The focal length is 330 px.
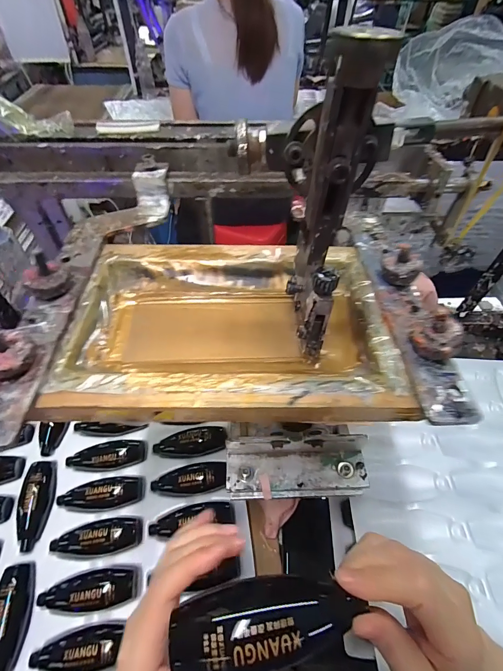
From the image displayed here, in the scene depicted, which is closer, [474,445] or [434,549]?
[434,549]

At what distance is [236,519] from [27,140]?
1.592 feet

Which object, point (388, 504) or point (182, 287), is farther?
point (388, 504)

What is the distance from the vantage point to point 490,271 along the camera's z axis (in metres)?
0.588

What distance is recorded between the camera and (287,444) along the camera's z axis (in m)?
0.317

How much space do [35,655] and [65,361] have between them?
13.96 inches

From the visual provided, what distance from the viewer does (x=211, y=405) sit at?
0.654 feet

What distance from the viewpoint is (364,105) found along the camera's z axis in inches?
5.93

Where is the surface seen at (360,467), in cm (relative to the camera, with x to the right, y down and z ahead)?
(11.0, 13.3, 33.0)

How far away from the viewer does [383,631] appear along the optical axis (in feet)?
0.547

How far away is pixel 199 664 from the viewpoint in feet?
0.496

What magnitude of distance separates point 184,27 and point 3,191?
3.021ft

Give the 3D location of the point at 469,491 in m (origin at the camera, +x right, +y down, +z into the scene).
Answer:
(0.263, 0.188, 0.394)

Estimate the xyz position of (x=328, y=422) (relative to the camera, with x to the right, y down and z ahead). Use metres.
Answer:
(0.049, 0.055, 0.209)

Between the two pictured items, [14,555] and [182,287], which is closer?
[182,287]

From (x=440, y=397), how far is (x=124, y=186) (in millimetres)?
328

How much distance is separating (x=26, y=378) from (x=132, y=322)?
87 mm

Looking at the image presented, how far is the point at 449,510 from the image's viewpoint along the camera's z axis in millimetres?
381

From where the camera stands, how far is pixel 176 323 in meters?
0.270

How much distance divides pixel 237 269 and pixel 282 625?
23.8cm

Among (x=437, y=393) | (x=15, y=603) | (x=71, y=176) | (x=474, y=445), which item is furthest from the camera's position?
(x=474, y=445)

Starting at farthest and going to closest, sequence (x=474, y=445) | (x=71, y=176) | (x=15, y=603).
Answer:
(x=474, y=445), (x=15, y=603), (x=71, y=176)

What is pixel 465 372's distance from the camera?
0.508 m
